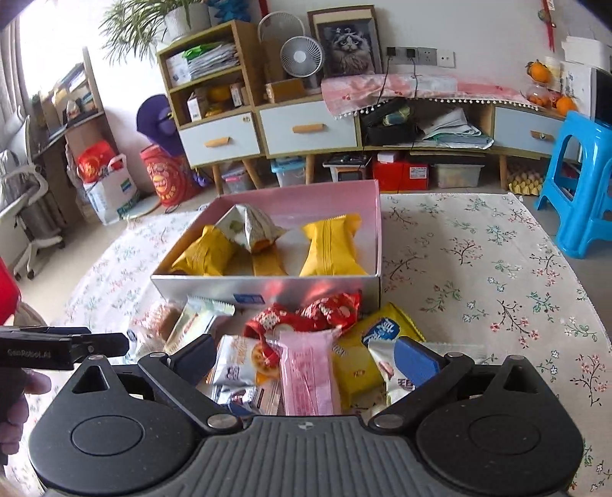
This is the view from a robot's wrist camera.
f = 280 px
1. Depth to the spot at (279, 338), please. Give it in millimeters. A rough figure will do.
209 millimeters
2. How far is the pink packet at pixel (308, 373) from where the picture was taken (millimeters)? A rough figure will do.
180 millimeters
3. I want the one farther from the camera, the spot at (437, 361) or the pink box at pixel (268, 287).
the pink box at pixel (268, 287)
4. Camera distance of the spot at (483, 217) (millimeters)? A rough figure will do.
348 millimeters
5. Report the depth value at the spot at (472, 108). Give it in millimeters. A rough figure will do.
875 millimeters
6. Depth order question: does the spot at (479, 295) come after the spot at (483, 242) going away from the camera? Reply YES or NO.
NO
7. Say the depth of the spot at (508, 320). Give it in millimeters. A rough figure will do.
219 millimeters
